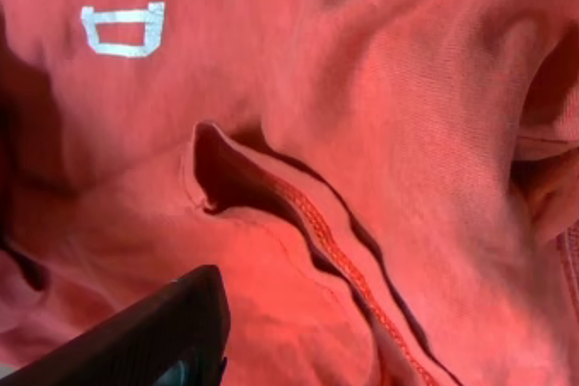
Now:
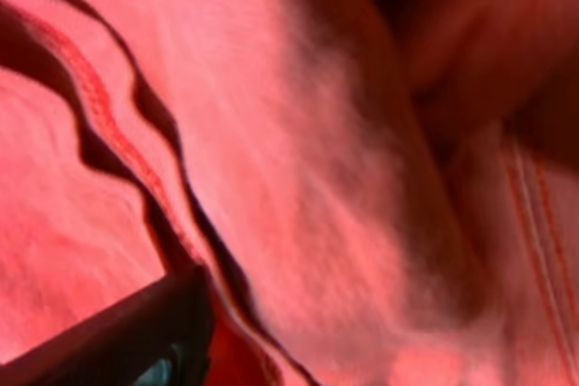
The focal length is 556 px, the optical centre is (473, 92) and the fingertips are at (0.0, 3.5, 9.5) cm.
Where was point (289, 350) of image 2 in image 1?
[451, 370]
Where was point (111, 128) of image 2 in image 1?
[330, 246]
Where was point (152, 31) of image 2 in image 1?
[362, 190]
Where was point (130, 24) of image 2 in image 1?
[346, 186]
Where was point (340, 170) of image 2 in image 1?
[508, 269]
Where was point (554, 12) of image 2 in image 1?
out of view
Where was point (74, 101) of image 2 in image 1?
[303, 230]
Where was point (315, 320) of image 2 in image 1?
[473, 348]
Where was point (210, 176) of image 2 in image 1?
[414, 273]
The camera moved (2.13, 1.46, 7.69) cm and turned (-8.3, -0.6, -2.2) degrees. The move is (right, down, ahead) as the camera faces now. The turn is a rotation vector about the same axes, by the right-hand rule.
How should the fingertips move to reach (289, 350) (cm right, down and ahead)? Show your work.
Same point in image 1: (451, 370)
Lens distortion: small
Corrected for the turn = (451, 370) rotated by (8.3, 0.6, 2.2) degrees = (449, 275)
Parallax in x = 449 − 289 = 160 px
Pixels from centre = 449 − 473 = -24 px
Depth = (focal length × move right − pixels from centre × move ahead) / parallax = (556 × 2.13 − (-24) × 7.69) / 160 = (1184.28 − (-184.56)) / 160 = 1368.84 / 160 = 8.6 cm
Right of the camera = (x − centre x) × depth / focal length = (289 − 473) × 8.6 / 556 = -2.8 cm
Down from the camera = (y − centre y) × depth / focal length = (350 − 92) × 8.6 / 556 = 4.0 cm
From the fingertips = (right, down, depth) − fingertips = (-2.8, 4.0, 8.6) − (0.0, 3.5, 9.5) = (-2.8, 0.5, -0.9) cm
If I closed now, would that point be between the fingertips? maybe
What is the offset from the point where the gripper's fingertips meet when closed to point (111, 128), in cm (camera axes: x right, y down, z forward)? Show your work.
Same point in image 1: (330, 246)
Lens distortion: small
Corrected for the turn = (330, 246) rotated by (8.3, 0.6, 2.2) degrees = (336, 157)
Parallax in x = 336 − 111 = 225 px
Pixels from centre = 336 − 473 = -137 px
Depth = (focal length × move right − pixels from centre × move ahead) / parallax = (556 × 2.13 − (-137) × 7.69) / 225 = (1184.28 − (-1053.53)) / 225 = 2237.81 / 225 = 9.9 cm
Right of the camera = (x − centre x) × depth / focal length = (111 − 473) × 9.9 / 556 = -6.4 cm
Down from the camera = (y − centre y) × depth / focal length = (128 − 92) × 9.9 / 556 = 0.6 cm
From the fingertips = (right, down, depth) − fingertips = (-6.4, 0.6, 9.9) − (0.0, 3.5, 9.5) = (-6.4, -2.9, 0.4) cm
If I closed now, would that point be between the fingertips? no
